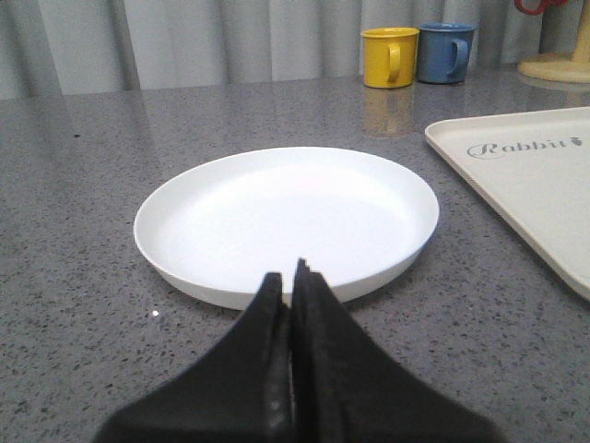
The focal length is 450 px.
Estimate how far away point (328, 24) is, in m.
0.679
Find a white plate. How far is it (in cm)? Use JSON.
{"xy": [287, 222], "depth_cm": 30.0}
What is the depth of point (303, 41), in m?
0.676
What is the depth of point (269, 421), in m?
0.060
